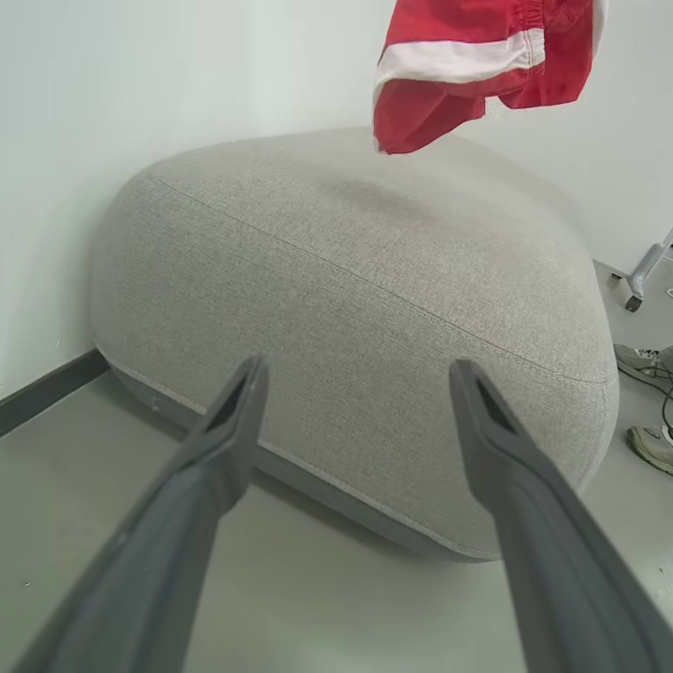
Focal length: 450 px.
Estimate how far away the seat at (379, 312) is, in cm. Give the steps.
True size ≈ 53.8 cm
Edge pixels: (133, 177), (611, 439)
Size in pixels = √((611 − 133)² + (439 − 177)²) = 545 px
Depth = focal length × true size / size in pixels = 450 × 53.8 / 545 = 44.4 cm
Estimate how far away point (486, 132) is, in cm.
166.0
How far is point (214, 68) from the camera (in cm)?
55.2
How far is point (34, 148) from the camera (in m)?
0.398
